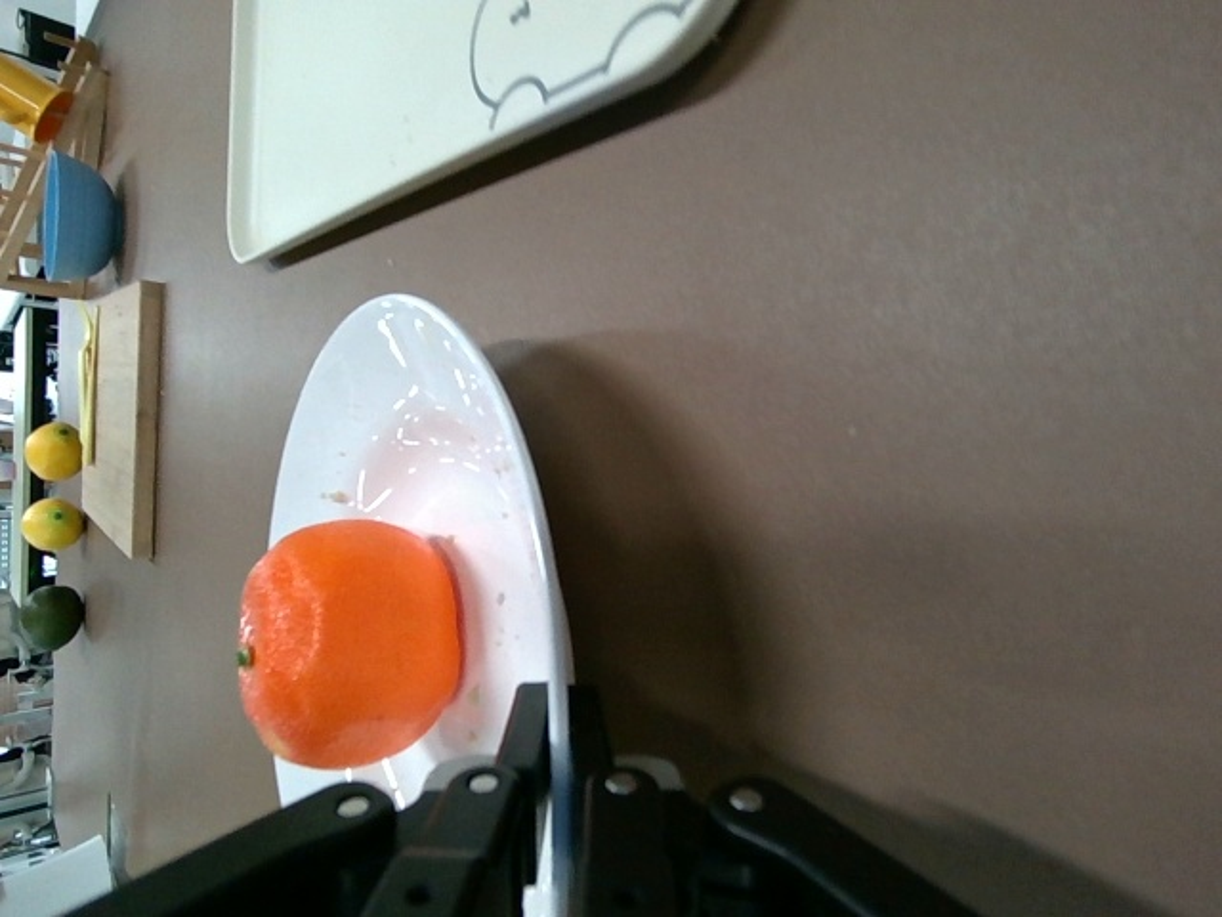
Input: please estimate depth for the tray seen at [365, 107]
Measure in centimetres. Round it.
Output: Close to 31 cm.
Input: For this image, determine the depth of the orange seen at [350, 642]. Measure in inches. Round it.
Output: It's about 8 in away.
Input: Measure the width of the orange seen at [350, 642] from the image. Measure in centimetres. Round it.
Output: The orange seen at [350, 642]: about 6 cm.
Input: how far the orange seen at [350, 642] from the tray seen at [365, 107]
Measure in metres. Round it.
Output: About 0.23 m apart.
